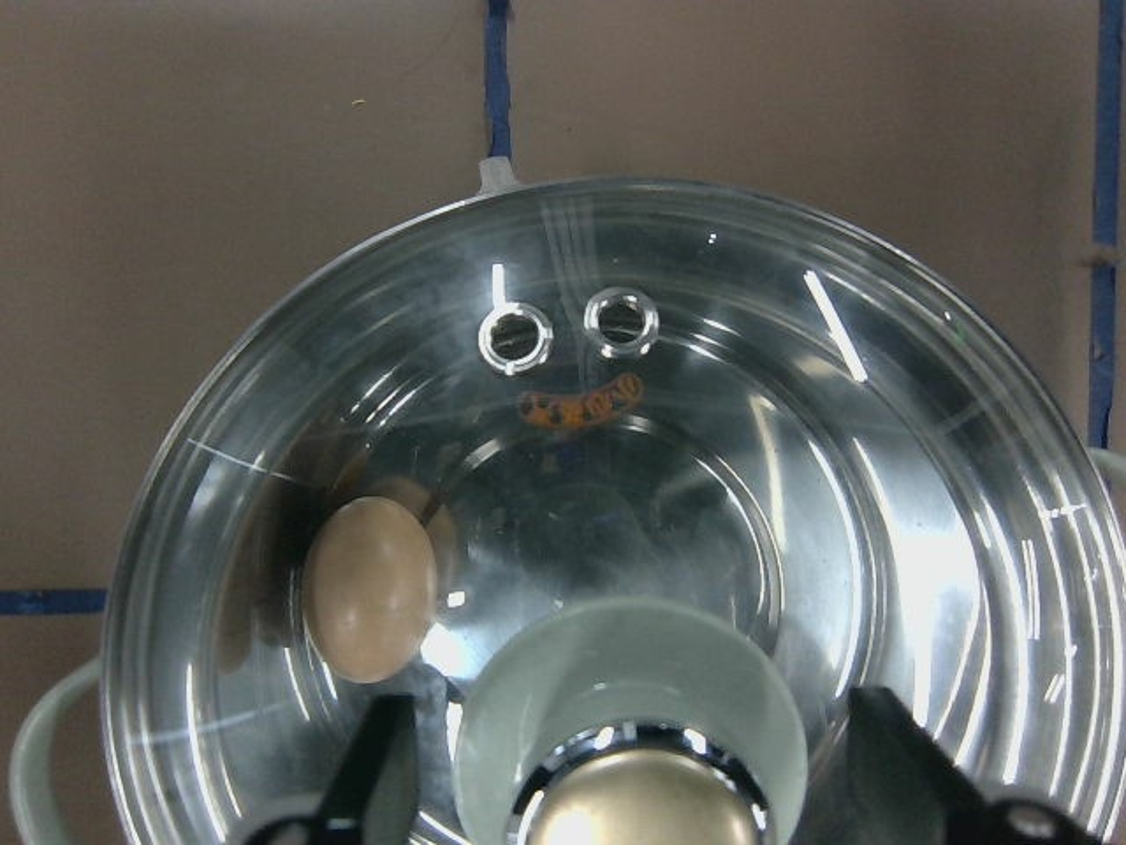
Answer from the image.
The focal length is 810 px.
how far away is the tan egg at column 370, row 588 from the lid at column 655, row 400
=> 10.8 centimetres.
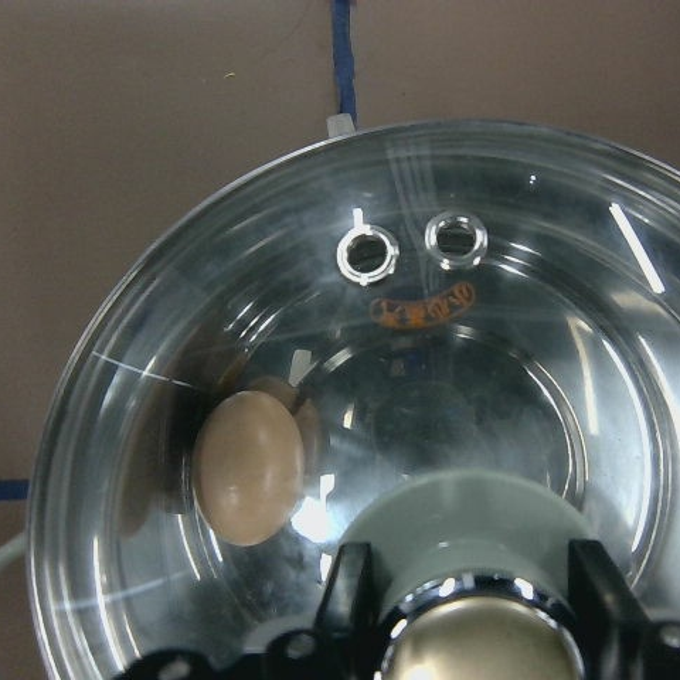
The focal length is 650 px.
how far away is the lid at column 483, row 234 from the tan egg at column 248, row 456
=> 11.7 centimetres.
